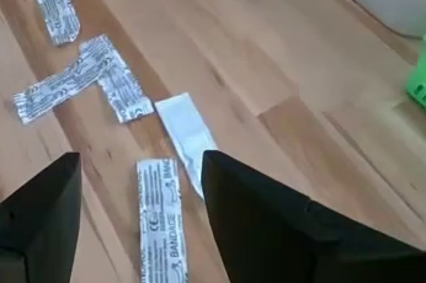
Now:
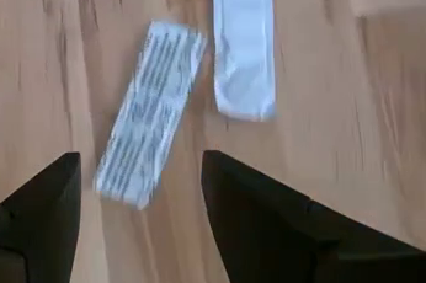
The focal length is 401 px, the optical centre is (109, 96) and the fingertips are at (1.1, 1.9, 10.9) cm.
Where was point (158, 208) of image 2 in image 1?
out of view
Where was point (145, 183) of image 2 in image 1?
[180, 274]
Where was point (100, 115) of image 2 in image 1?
[126, 236]
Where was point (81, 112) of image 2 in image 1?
[113, 243]
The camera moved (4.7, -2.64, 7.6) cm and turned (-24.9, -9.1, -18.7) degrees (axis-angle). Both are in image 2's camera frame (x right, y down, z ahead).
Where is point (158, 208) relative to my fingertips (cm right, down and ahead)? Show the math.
Match in image 1: out of view, so can't triangulate
Estimated depth ~ 18.8 cm
Right of the camera = (x - centre x) * depth / focal length = (158 - 109) * 18.8 / 401 = 2.3 cm
Down from the camera = (y - centre y) * depth / focal length = (208 - 96) * 18.8 / 401 = 5.3 cm
From the fingertips = (right, down, depth) - fingertips = (2.3, 5.3, 18.8) - (1.1, 1.9, 10.9) = (1.2, 3.4, 7.9) cm
Is that point where the fingertips would close? no
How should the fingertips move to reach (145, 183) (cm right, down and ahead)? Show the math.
Match in image 1: (180, 274)
Lens distortion: small
Corrected for the turn = (180, 274) rotated by (24.9, 9.1, 18.7) degrees = (207, 116)
Shift in y = 116 - 183 = -67 px
Pixels from centre = 116 - 96 = 20 px
Depth = (focal length * move down - pixels from centre * move ahead) / shift = (401 * (-2.64) - 20 * 7.6) / (-67) = (-1058.64 - 152) / (-67) = -1210.64 / (-67) = 18.1 cm
Right of the camera = (x - centre x) * depth / focal length = (145 - 109) * 18.1 / 401 = 1.6 cm
Down from the camera = (y - centre y) * depth / focal length = (183 - 96) * 18.1 / 401 = 3.9 cm
From the fingertips = (right, down, depth) - fingertips = (1.6, 3.9, 18.1) - (1.1, 1.9, 10.9) = (0.5, 2.0, 7.2) cm
Is that point where the fingertips would close? no
